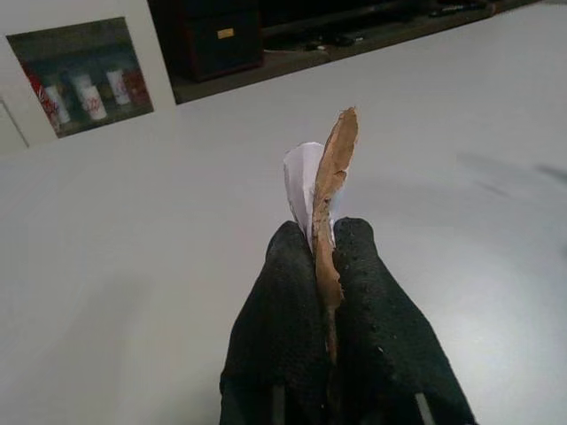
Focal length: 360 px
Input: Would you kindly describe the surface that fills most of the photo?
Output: It is a smooth, plain, pale surface that looks white or light grey.
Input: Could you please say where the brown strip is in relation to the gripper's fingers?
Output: The brown strip is between the tips of the gripper's two fingers, sticking out past them.
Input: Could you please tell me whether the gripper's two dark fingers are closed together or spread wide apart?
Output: The gripper's two dark fingers are closed together.
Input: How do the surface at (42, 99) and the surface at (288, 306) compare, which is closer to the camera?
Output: the surface at (288, 306)
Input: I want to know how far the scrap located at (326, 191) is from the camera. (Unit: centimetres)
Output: 8.8 cm
